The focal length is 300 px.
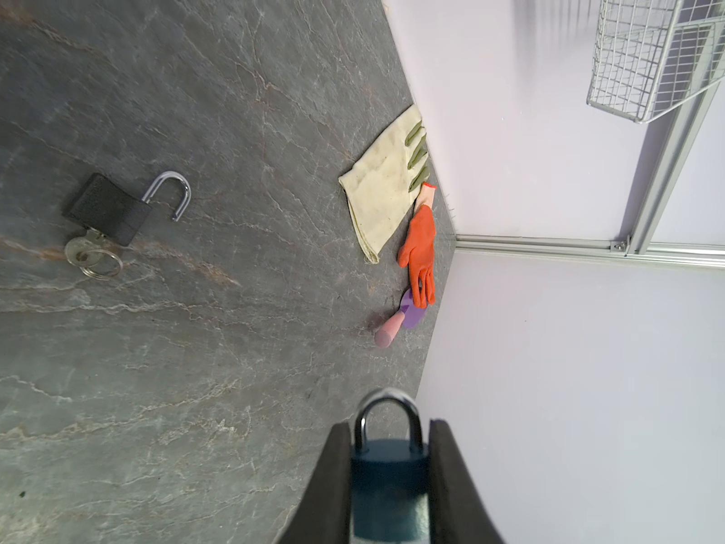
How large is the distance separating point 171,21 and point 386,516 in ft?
0.95

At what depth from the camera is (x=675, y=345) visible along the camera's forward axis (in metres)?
0.55

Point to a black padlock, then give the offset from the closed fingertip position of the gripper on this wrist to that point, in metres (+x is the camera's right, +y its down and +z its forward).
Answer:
(107, 210), offset (-0.154, -0.084, 0.094)

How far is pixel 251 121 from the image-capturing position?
0.27 meters

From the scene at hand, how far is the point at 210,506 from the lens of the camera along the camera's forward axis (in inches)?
10.83

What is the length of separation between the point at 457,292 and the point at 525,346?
7.90 inches

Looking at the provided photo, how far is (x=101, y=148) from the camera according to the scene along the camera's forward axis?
0.19 meters

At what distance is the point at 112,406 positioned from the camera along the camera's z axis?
0.692 ft

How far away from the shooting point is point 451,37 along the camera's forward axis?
45.0 cm

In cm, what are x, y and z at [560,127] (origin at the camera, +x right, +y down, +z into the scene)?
(34.3, -23.3, 50.1)

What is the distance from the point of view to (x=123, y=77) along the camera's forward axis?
0.20 metres

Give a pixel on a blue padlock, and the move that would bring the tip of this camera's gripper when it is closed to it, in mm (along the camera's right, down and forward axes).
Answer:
[389,476], offset (1, 0, -15)

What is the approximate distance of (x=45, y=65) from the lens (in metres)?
0.17

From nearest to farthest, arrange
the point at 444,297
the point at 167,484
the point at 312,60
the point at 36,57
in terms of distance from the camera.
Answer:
1. the point at 36,57
2. the point at 167,484
3. the point at 312,60
4. the point at 444,297

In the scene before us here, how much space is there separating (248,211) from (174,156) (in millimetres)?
67

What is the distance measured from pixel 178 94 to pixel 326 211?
0.565 ft

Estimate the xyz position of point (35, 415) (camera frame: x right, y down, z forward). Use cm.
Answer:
(-17.9, 7.4, 18.3)

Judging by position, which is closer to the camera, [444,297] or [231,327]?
[231,327]
